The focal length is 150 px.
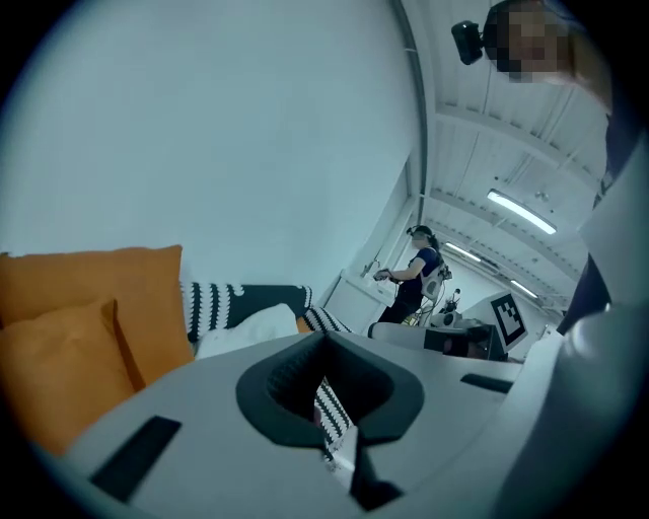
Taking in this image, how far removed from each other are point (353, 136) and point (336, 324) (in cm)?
110.6

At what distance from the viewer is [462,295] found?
427.1 cm

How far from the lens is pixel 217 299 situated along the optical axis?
486mm

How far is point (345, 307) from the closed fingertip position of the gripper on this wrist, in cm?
131.7

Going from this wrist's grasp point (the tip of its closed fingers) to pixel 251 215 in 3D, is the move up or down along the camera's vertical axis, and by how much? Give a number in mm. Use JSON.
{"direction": "up", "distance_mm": 207}

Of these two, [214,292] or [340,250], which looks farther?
[340,250]

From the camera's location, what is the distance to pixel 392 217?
2.715m

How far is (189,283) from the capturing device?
0.425m

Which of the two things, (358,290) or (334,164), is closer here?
(334,164)

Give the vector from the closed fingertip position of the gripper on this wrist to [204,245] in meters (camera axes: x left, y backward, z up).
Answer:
(0.408, -0.335, 0.088)

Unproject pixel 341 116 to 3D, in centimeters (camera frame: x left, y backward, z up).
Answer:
(-9.0, -58.7, 67.9)

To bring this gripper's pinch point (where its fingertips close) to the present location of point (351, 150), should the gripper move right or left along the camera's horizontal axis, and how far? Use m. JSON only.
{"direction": "right", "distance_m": 0.155}

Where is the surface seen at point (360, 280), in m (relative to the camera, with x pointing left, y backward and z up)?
(-0.360, -1.425, -0.230)

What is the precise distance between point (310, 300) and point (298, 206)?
0.619m

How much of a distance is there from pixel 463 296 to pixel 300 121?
667.2 cm

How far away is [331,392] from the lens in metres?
0.582

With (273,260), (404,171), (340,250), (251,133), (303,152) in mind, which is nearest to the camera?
(251,133)

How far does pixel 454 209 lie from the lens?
278.5cm

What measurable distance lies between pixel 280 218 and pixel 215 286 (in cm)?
38.2

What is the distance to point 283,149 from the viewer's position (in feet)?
1.631

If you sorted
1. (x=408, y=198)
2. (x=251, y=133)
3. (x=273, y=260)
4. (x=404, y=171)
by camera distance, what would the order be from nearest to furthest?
(x=251, y=133) → (x=273, y=260) → (x=404, y=171) → (x=408, y=198)

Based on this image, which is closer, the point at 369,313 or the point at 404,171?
the point at 369,313

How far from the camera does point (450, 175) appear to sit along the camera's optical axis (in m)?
1.979

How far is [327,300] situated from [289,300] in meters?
0.702

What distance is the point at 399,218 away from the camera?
2998 mm

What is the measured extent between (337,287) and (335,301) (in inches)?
5.31

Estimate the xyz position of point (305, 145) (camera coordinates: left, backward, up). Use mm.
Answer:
(69, -553, 459)
